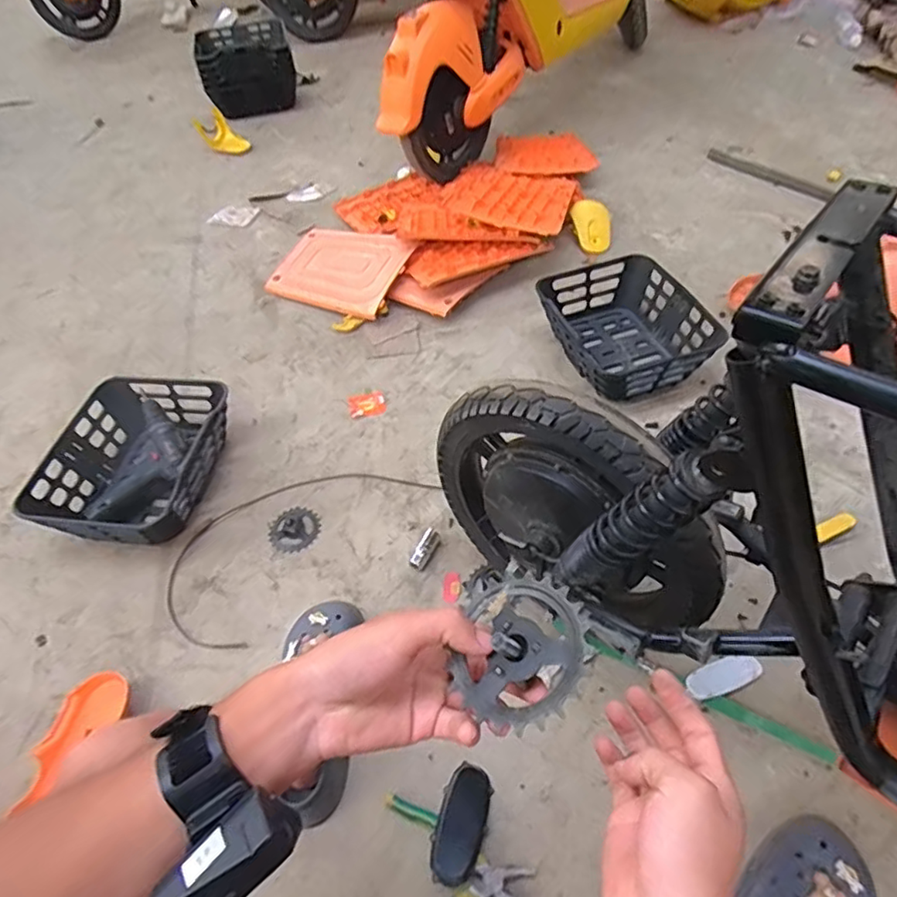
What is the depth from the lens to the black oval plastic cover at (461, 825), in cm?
70.9
